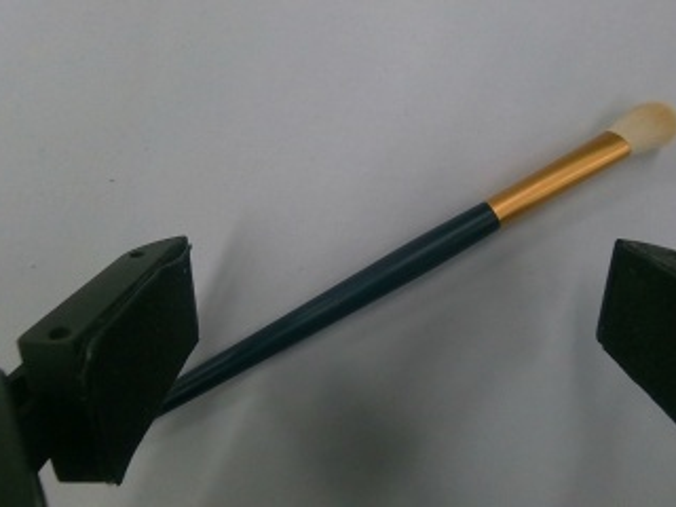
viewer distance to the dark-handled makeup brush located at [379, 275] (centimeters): 11
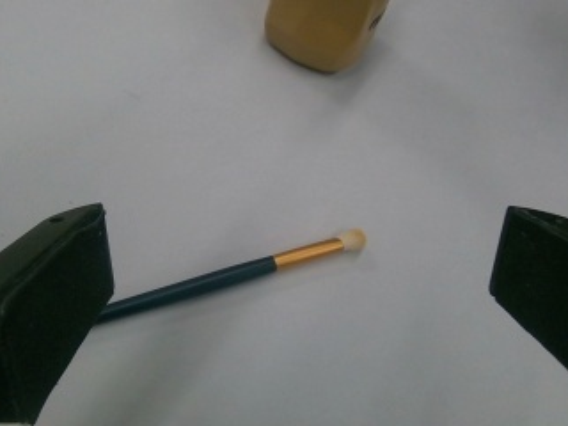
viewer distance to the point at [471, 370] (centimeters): 18
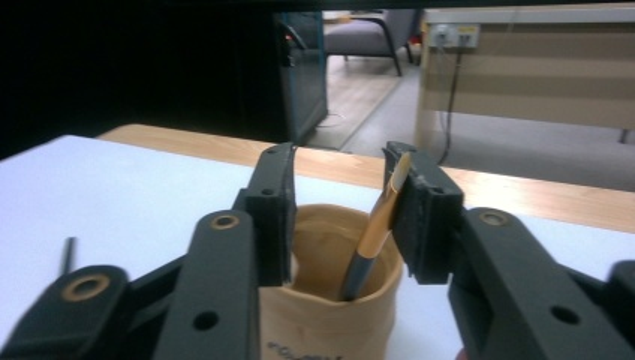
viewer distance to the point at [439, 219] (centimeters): 8
